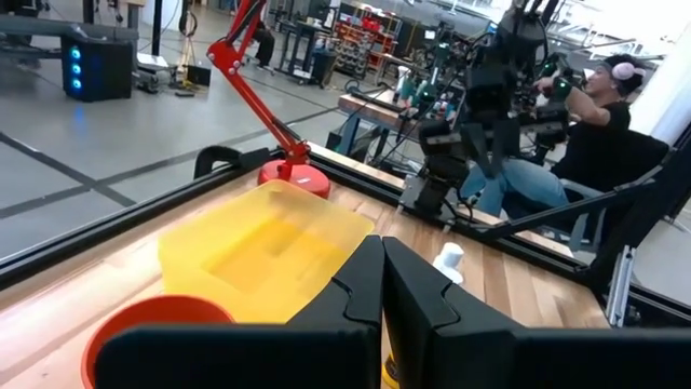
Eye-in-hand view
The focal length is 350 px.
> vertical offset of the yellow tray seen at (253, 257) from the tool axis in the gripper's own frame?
7.6 inches down.
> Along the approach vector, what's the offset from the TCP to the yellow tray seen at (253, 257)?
13.3 inches.
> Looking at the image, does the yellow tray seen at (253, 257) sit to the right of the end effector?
No.
